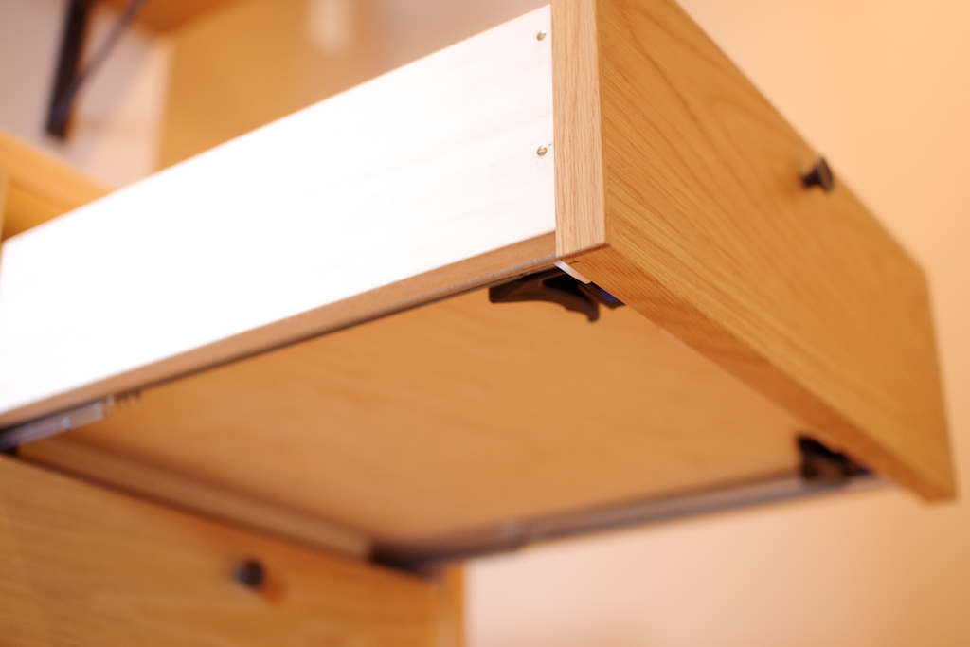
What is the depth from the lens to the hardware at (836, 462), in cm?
69.7
